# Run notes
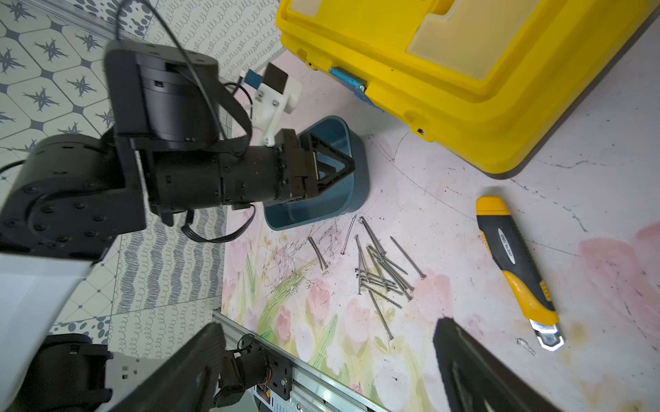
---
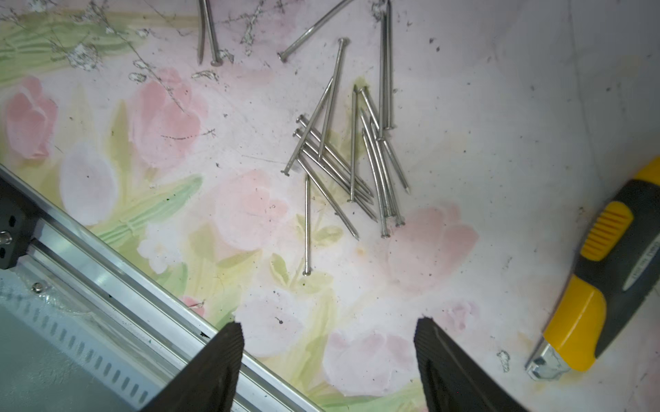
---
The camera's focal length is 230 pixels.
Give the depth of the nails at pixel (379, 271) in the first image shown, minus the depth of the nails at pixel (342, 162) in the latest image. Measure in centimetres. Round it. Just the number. 21
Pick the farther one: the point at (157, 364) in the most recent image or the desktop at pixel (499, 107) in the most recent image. point at (157, 364) in the most recent image
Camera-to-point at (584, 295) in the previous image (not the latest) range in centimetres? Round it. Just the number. 23
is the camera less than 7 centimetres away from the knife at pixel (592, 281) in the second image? no
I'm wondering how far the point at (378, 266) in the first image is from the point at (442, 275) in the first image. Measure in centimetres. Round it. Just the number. 10
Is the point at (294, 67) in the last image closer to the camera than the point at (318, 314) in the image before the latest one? yes
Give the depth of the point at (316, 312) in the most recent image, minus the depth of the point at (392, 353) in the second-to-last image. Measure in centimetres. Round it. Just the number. -16
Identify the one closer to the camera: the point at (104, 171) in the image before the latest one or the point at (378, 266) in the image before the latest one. point at (104, 171) in the image before the latest one
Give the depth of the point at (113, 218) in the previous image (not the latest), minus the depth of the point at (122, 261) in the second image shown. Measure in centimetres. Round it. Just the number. -4
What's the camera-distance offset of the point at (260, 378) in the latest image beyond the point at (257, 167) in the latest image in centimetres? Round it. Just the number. 3
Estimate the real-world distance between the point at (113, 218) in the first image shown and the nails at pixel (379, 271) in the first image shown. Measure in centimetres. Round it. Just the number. 33
